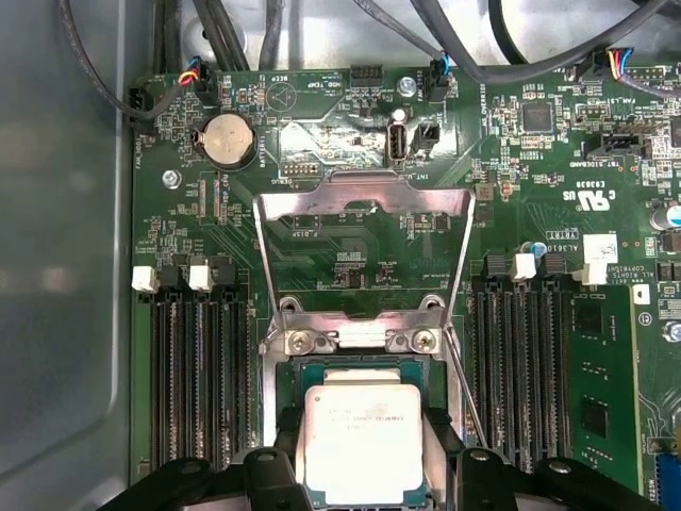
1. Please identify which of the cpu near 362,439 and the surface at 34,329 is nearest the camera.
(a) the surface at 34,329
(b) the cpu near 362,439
(a) the surface at 34,329
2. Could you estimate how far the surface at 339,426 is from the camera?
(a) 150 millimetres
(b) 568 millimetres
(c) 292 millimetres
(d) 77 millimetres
(a) 150 millimetres
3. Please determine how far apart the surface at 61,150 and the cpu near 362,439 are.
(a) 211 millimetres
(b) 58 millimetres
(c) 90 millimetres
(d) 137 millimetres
(d) 137 millimetres
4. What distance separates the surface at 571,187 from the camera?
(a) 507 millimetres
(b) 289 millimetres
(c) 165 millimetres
(c) 165 millimetres
